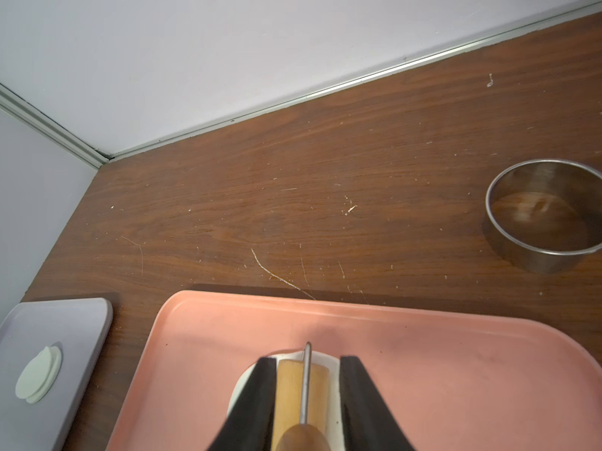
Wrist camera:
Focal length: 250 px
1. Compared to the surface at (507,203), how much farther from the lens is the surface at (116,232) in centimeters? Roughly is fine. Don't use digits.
twenty-four centimetres
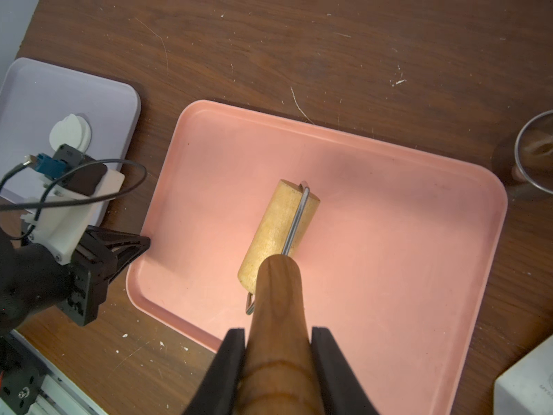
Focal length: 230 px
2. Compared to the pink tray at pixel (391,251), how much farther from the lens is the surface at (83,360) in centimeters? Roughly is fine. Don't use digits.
five centimetres
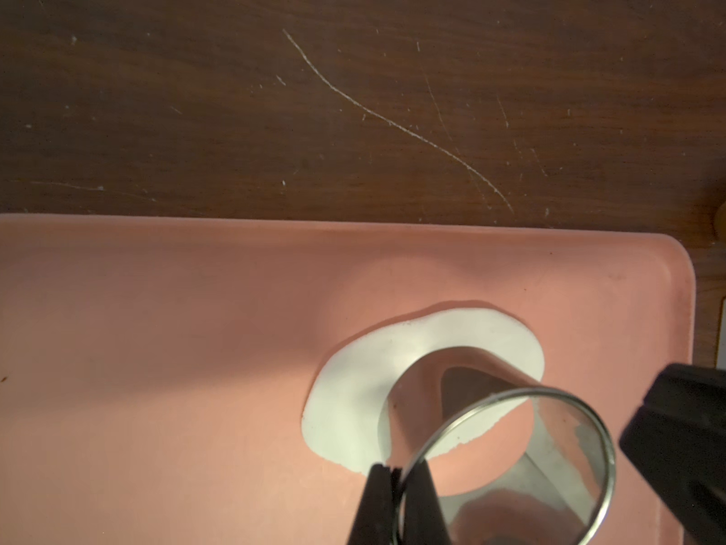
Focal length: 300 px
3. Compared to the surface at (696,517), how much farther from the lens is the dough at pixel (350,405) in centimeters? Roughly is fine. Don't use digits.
eight centimetres
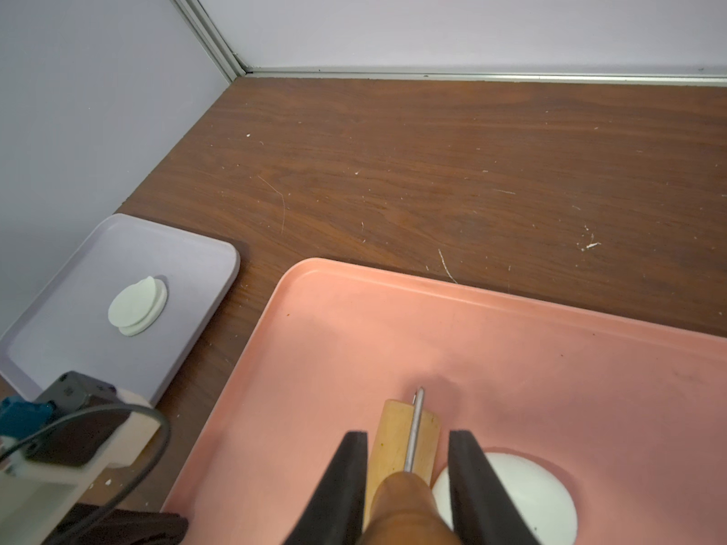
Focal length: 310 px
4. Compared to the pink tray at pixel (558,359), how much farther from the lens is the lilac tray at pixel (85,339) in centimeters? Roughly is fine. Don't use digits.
nineteen centimetres
